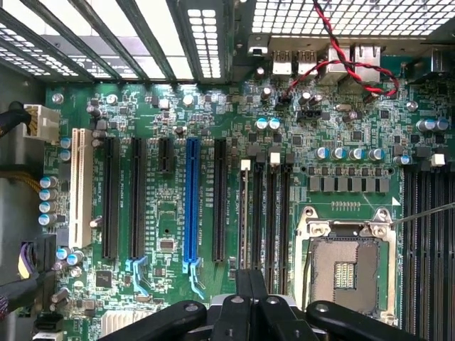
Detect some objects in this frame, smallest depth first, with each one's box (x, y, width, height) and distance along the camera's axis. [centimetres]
white PCI slot: [69, 129, 25, 119]; 19.8 cm
black PCIe slot: [251, 157, 14, 113]; 19.8 cm
black PCIe slot: [279, 163, 13, 132]; 19.9 cm
silver capacitor: [309, 94, 14, 12]; 20.0 cm
silver capacitor: [49, 298, 20, 14]; 20.1 cm
silver capacitor: [299, 92, 12, 14]; 20.1 cm
black PCIe slot: [213, 139, 15, 123]; 20.2 cm
black PCIe slot: [129, 138, 17, 121]; 20.2 cm
black PCIe slot: [102, 137, 18, 122]; 20.3 cm
black RAM slot: [158, 137, 16, 36]; 20.3 cm
silver capacitor: [348, 148, 15, 13]; 20.3 cm
silver capacitor: [368, 148, 16, 13]; 20.3 cm
blue PCIe slot: [183, 138, 17, 126]; 20.4 cm
silver capacitor: [86, 105, 15, 13]; 20.4 cm
green motherboard: [44, 80, 407, 261]; 20.5 cm
silver capacitor: [416, 119, 20, 13]; 20.5 cm
silver capacitor: [50, 288, 20, 15]; 20.6 cm
black PCIe slot: [265, 166, 12, 127]; 20.7 cm
black RAM slot: [402, 168, 53, 172]; 20.9 cm

